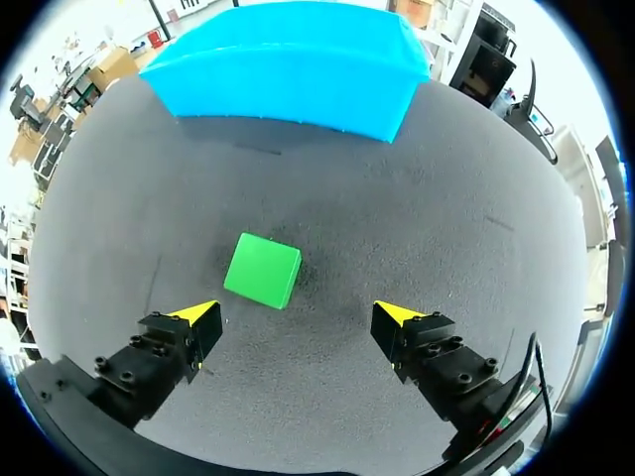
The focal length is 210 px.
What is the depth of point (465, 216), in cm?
12.2
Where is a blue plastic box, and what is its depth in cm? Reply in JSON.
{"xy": [342, 66], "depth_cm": 9.1}
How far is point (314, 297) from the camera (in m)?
0.113
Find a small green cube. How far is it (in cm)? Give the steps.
Position in the image: (265, 265)
Edge pixels: (232, 260), (294, 281)
Apparent span = sqrt((294 - 232)^2 + (281 - 260)^2) = 65 px
Real span ≈ 3.0 cm
Depth = focal length * real span / apparent span = 210 * 3.0 / 65 = 9.7 cm
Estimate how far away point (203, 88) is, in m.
0.126
